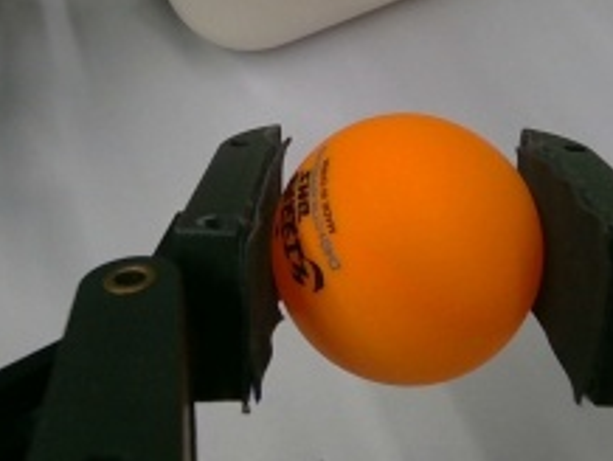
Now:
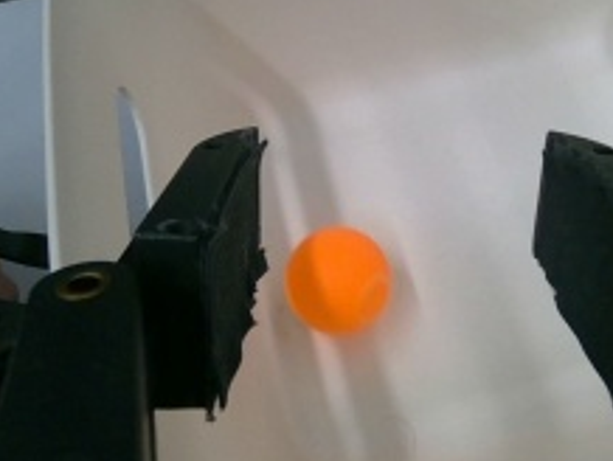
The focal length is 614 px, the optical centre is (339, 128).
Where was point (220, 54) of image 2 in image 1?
out of view
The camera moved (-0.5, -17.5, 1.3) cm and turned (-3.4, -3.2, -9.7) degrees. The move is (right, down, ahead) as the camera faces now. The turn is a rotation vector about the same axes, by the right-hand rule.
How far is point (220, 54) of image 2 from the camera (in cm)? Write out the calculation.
Match in image 1: out of view, so can't triangulate
Estimated depth ~ 24.7 cm
